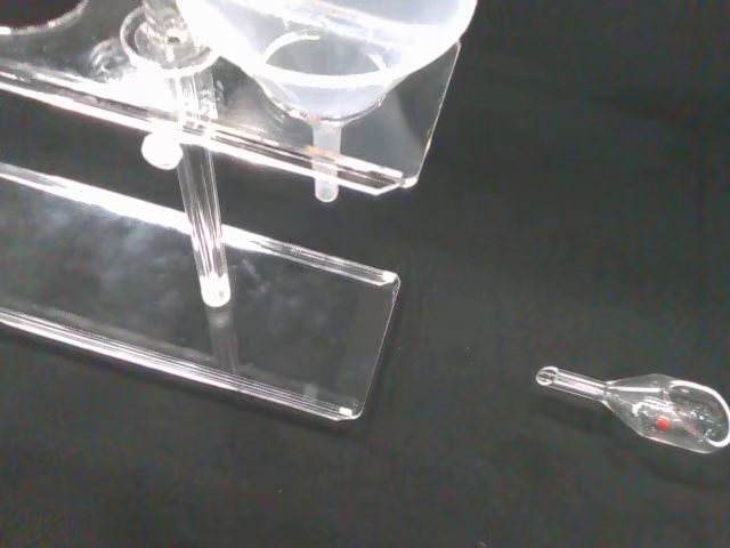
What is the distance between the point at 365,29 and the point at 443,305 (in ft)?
0.651

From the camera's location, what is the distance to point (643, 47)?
1.855ft

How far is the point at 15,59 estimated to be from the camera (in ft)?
0.790

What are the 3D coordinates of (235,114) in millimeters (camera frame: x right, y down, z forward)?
(-45, -55, 238)

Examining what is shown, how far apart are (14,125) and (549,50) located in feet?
1.289

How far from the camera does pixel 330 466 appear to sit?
0.364 m

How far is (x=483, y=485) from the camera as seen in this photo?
0.367 metres

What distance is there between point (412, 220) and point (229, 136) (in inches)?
9.06

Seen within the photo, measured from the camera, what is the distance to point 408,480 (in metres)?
0.364

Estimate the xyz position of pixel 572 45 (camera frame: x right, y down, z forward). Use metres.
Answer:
(0.162, -0.183, 0.557)

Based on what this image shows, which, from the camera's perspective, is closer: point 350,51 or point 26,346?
point 350,51

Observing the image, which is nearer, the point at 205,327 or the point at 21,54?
the point at 21,54

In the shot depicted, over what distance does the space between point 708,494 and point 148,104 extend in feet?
1.118

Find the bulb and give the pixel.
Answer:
[662, 409]

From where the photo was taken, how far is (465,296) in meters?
0.427

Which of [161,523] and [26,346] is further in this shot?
[26,346]

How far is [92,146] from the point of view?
458 mm

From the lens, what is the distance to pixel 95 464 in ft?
1.158
